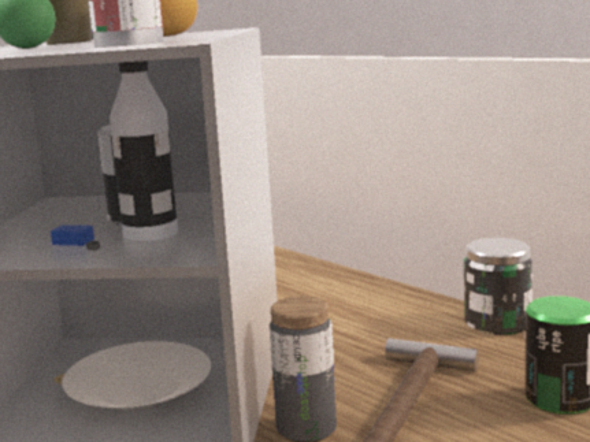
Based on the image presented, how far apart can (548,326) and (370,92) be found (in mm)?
800

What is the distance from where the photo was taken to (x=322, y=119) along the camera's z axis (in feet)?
5.600

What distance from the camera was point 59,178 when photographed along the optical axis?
1.082 metres

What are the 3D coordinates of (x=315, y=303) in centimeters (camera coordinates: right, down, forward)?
(2.1, 8.5, 86.2)

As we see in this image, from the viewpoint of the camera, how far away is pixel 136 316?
1.126 metres

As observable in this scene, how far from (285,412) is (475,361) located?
0.883 feet

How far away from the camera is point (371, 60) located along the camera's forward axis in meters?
1.568

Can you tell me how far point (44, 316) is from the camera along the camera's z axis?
42.58 inches

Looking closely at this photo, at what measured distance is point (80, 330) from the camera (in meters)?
1.140

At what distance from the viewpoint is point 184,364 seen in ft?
3.344

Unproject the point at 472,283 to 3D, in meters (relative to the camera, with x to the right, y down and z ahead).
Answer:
(0.234, 0.083, 1.108)

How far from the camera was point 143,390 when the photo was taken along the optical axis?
970 millimetres

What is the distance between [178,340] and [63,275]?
35.8 cm

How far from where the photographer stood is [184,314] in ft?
3.666

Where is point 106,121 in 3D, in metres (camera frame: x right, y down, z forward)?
(-0.247, -0.130, 1.054)
